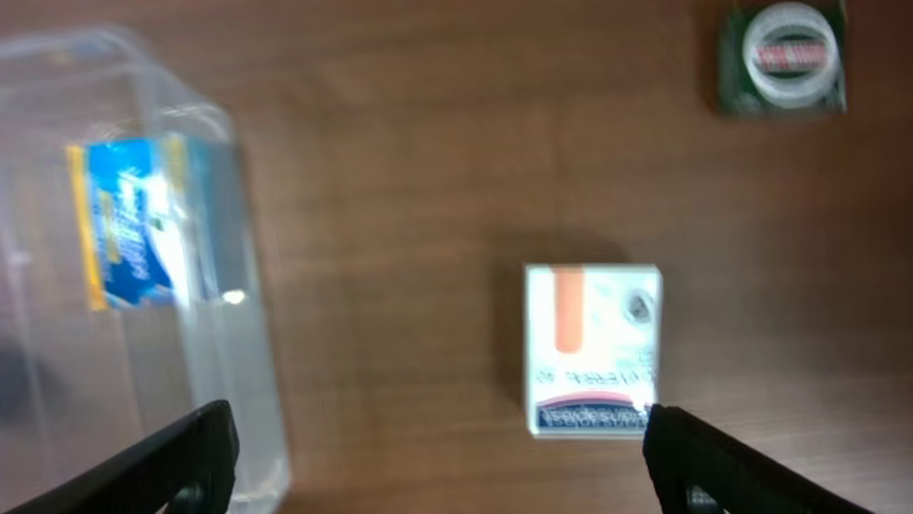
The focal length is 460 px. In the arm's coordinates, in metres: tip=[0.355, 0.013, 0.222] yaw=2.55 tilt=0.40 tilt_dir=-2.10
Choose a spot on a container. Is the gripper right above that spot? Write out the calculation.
Container: at (109, 370)
Going straight down, the gripper lands at: (462, 294)
Gap right in the image ≈ -0.264 m
Gap up in the image ≈ -0.062 m
Image right, in the arm's axes = (cos(yaw), sin(yaw)) = (cos(2.55), sin(2.55)) = (-0.830, 0.558)
Image up, in the arm's axes = (-sin(yaw), cos(yaw)) = (-0.558, -0.830)
Move = gap right × image right + gap up × image up = -0.264 × (-0.830, 0.558) + (-0.062) × (-0.558, -0.830) = (0.254, -0.096) m
Target = tip + move = (0.355, 0.013) + (0.254, -0.096) = (0.609, -0.083) m
Length of the move = √(0.254² + (-0.096)²) = 0.272 m
Lined up (within 0.02 m)? 0.272 ≥ 0.02, so no
